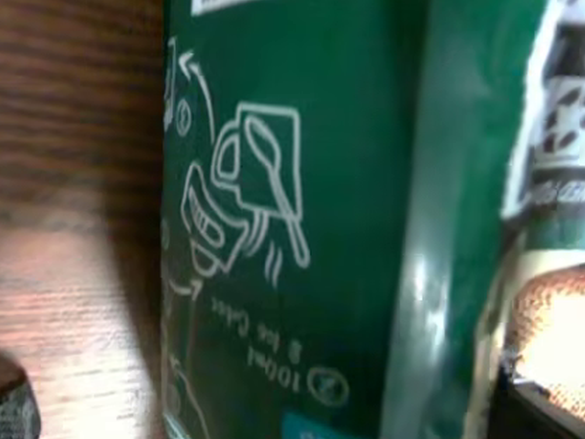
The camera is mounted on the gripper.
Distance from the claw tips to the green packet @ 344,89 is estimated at 68 millimeters.
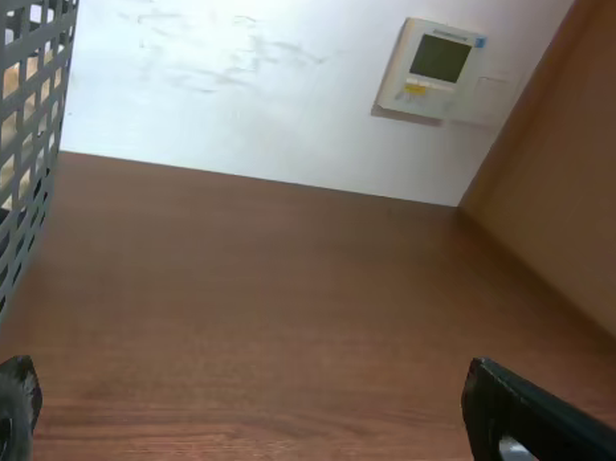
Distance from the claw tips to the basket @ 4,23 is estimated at 162 millimeters.
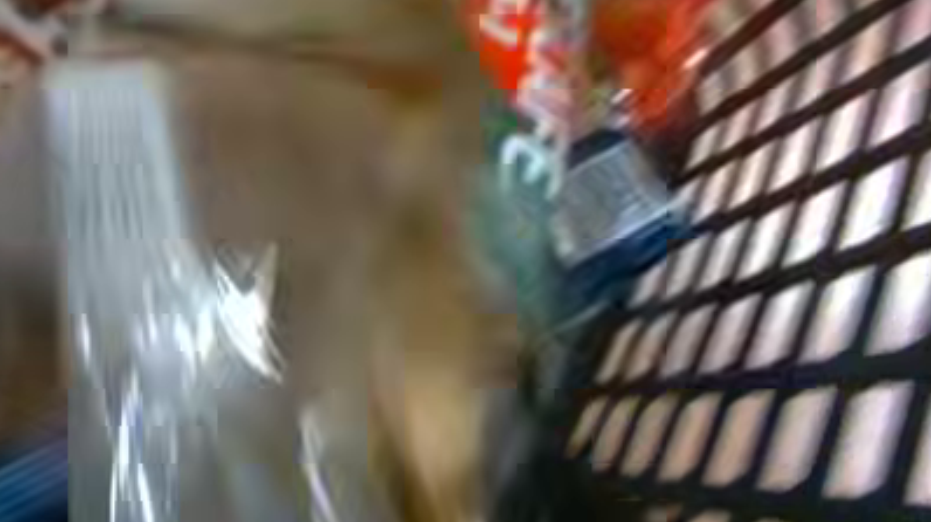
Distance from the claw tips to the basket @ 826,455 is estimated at 123 millimeters.
